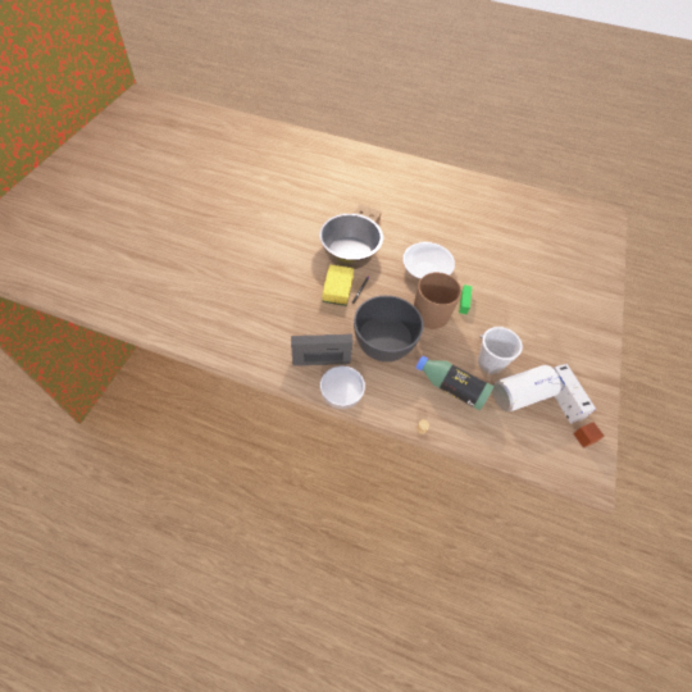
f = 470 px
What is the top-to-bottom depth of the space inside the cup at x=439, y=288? ~91mm.
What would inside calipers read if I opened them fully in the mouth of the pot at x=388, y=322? ~143mm.
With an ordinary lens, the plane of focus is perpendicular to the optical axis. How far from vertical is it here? ~57 degrees.
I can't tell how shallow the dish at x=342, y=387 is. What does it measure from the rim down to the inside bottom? ~18mm.
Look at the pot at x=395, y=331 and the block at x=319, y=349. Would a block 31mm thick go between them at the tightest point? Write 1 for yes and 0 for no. 0
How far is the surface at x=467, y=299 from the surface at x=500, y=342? ~140mm.
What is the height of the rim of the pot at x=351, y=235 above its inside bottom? ~57mm.
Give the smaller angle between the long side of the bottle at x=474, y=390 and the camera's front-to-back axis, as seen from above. ~63 degrees.
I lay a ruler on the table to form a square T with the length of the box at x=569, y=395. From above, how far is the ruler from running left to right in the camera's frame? ~22 degrees.
